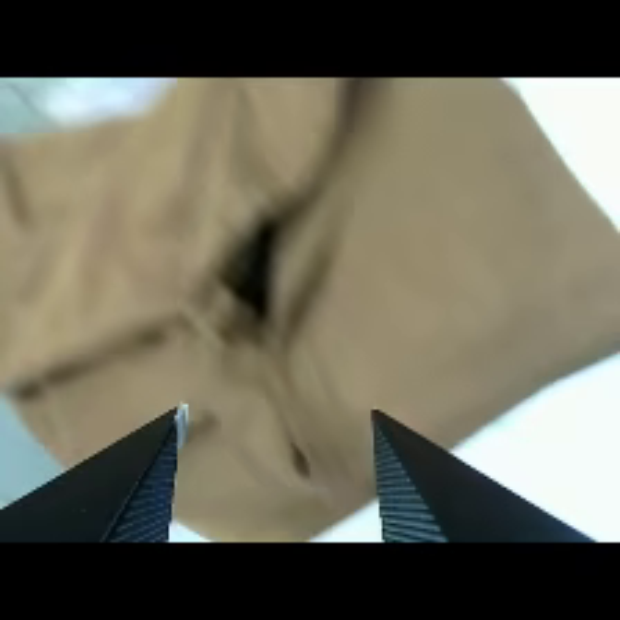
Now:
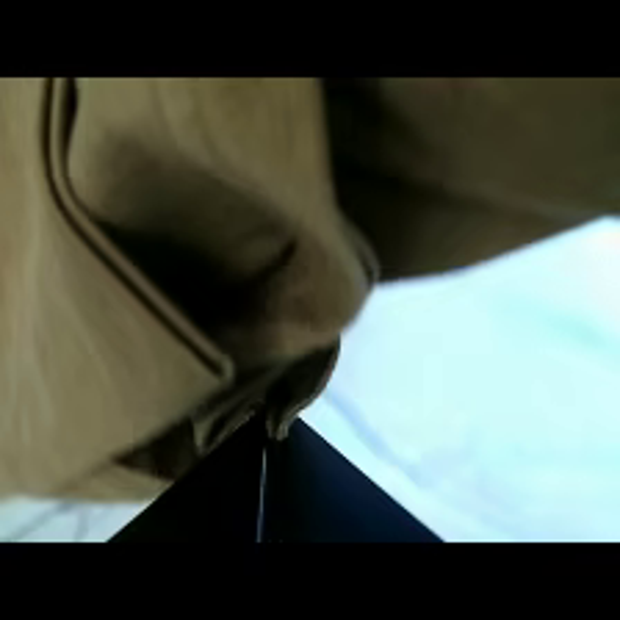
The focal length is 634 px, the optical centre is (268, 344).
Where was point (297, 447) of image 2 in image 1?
on the gripper
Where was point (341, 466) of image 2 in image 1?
on the gripper
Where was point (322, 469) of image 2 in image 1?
on the gripper
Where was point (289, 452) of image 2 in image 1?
on the gripper
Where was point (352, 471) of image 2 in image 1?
on the gripper
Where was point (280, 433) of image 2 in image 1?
on the gripper
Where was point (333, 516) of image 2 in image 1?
on the gripper
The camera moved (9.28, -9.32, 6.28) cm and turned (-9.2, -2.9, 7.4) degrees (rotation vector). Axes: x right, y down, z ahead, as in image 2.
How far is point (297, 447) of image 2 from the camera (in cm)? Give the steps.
Match in image 1: it moves with the camera, so can't triangulate
Depth ~ 14.1 cm
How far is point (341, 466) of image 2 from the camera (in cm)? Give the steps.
Match in image 1: it moves with the camera, so can't triangulate
Depth ~ 12.8 cm
